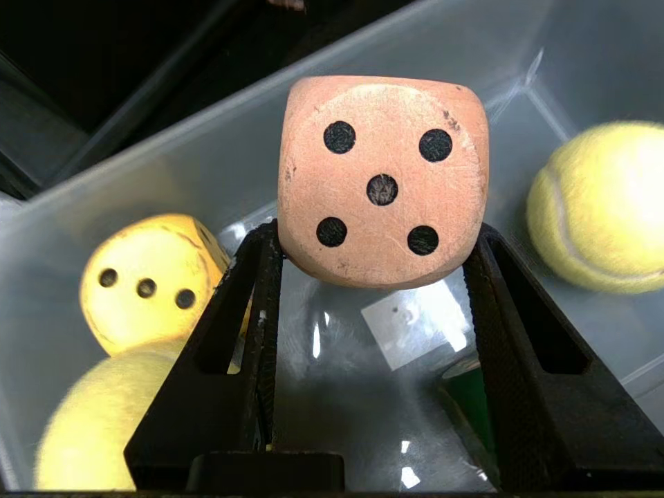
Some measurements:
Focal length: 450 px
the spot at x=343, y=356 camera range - 8.2 in
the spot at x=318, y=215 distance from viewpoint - 4.4 in
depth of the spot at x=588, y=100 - 7.9 in
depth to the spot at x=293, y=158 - 4.3 in
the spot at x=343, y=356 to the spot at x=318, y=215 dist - 4.4 in
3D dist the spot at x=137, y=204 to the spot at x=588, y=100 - 7.8 in
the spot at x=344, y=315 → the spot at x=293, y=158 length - 4.5 in
